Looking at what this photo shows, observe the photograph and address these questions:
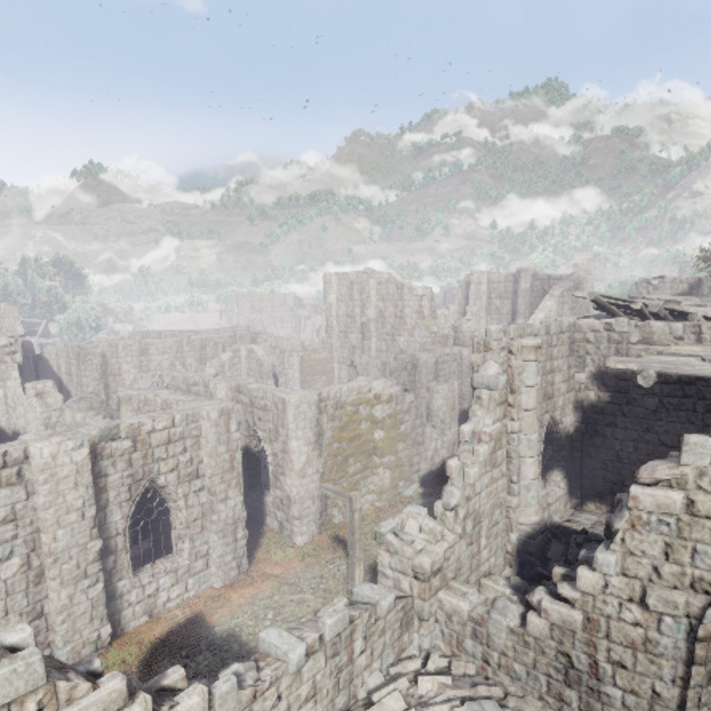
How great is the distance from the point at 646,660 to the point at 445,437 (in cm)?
1920

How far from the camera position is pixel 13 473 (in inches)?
518

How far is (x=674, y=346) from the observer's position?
45.7 ft

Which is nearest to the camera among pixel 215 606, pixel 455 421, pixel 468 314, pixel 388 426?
pixel 215 606

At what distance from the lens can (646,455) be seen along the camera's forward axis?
16.9 metres

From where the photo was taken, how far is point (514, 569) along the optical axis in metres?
13.9

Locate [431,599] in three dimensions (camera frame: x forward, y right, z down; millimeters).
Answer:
(10843, 1663, 5316)

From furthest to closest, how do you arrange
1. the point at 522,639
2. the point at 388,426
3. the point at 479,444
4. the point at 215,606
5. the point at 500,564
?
the point at 388,426 > the point at 215,606 > the point at 500,564 > the point at 479,444 > the point at 522,639

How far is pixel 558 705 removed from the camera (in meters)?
9.28

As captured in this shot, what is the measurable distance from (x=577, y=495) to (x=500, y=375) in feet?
26.3

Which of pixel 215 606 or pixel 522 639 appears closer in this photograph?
pixel 522 639

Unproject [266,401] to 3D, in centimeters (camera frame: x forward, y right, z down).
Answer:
(2165, -370, 198)

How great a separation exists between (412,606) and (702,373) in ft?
26.3

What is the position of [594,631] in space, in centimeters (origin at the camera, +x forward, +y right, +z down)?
(866, 421, 487)

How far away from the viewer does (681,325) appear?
15.9m

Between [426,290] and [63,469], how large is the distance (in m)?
31.2

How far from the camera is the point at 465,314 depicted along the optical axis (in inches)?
1911

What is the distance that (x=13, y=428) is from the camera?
2971cm

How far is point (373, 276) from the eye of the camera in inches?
1720

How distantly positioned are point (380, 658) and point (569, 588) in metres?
4.03

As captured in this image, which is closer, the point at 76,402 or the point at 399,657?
the point at 399,657

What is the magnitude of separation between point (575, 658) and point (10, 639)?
877 centimetres

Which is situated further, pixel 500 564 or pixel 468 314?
pixel 468 314
